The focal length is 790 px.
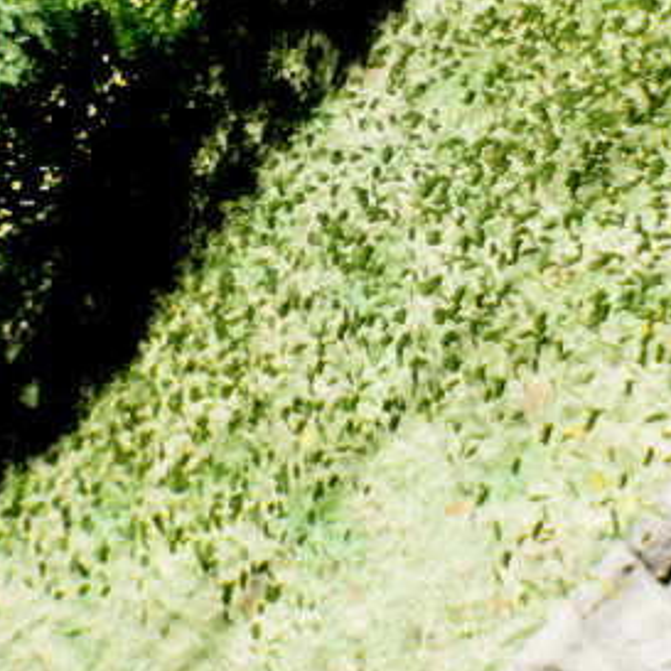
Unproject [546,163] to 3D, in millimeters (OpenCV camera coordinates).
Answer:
(1249, -1025, 4466)

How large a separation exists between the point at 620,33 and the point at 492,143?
1.02 m

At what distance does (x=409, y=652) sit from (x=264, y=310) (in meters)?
2.35

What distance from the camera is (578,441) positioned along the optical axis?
4104mm

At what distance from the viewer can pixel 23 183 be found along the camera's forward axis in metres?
6.75

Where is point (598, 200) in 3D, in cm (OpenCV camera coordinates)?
(143, -75, 415)

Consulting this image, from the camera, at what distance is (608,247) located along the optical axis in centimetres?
420

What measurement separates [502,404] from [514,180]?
131 cm

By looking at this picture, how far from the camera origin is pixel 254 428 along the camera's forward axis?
541cm

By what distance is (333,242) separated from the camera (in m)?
5.37

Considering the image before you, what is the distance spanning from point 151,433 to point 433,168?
9.38 feet

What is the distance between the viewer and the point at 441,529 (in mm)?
4484

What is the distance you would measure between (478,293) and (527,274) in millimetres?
320

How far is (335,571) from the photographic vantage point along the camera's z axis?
4.85m

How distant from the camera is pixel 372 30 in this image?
18.7 ft

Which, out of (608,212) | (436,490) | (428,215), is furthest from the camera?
(428,215)

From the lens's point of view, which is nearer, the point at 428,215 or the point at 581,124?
the point at 581,124

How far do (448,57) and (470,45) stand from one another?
6.8 inches

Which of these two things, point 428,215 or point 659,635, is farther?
point 428,215

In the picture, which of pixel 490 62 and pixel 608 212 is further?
pixel 490 62

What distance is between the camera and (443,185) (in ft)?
16.2

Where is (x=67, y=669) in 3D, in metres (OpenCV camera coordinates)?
(-1.80, 2.16, 6.04)

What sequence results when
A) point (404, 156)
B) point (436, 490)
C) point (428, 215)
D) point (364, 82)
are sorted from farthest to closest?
point (364, 82) > point (404, 156) > point (428, 215) > point (436, 490)
